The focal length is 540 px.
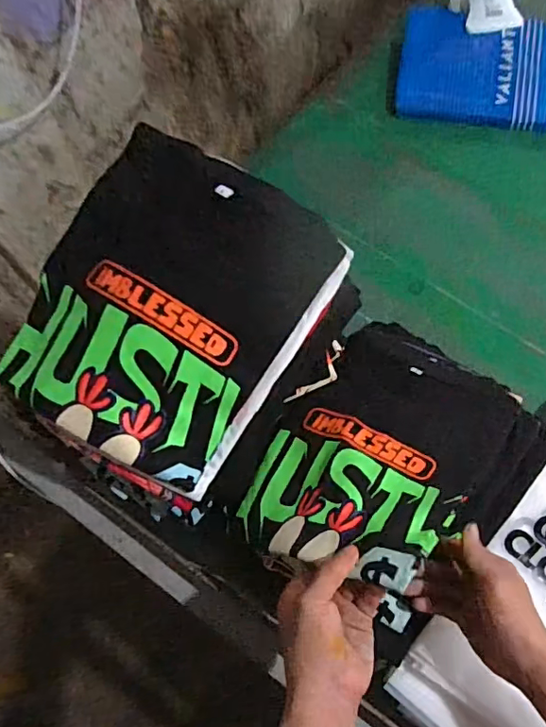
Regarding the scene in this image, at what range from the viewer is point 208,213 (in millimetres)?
527

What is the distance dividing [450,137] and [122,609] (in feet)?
4.611

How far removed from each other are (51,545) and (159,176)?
1391 millimetres

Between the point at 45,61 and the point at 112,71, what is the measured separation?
18.4 cm

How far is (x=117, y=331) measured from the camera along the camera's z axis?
1.687 ft

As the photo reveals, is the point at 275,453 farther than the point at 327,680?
Yes

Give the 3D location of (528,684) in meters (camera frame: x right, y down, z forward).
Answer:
(0.200, 0.252, 0.357)

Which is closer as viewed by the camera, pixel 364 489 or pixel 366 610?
pixel 366 610

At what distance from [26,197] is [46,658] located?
1139mm

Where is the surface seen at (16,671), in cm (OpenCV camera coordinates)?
(-68.4, 84.3, 146.4)

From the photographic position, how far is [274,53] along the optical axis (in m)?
2.046

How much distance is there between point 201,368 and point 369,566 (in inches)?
9.10

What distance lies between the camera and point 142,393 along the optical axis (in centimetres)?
50.9

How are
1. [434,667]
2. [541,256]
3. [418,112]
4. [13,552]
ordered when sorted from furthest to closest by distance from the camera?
[13,552] > [418,112] > [541,256] > [434,667]

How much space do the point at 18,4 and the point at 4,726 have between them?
1.617 metres

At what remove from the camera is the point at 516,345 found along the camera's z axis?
0.662 m

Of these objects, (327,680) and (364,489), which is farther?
(364,489)

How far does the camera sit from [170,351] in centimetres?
50.6

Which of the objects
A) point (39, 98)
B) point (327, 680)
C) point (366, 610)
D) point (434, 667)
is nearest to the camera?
point (327, 680)

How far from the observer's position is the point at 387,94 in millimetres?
870

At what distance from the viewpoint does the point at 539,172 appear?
799 millimetres

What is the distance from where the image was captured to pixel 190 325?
1.655 ft

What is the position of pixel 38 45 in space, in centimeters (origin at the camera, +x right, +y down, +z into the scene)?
(-44.4, -60.4, 138.4)
